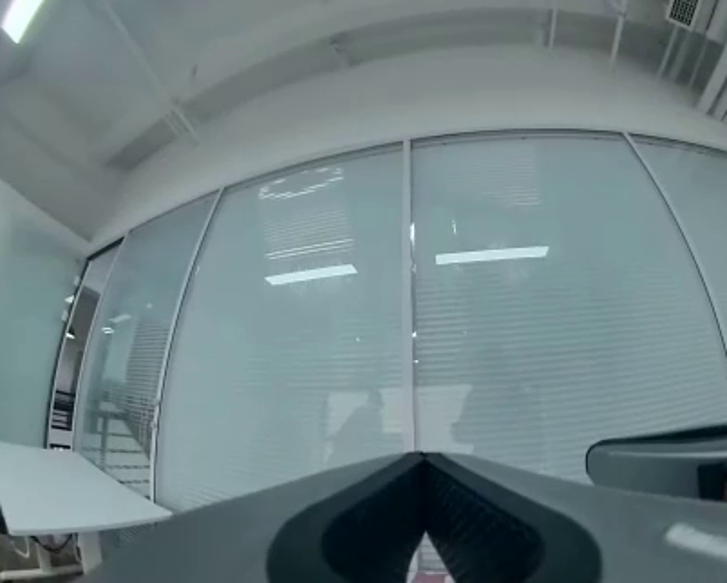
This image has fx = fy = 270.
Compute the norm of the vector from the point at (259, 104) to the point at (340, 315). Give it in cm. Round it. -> I'd say 198 cm.
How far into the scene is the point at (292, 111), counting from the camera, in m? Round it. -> Roughly 1.65 m from the viewpoint.
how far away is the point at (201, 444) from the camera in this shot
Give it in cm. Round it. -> Maybe 86 cm.
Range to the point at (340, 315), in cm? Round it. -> Approximately 88 cm.
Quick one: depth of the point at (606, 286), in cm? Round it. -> Close to 62 cm.
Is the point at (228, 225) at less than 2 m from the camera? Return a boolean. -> True
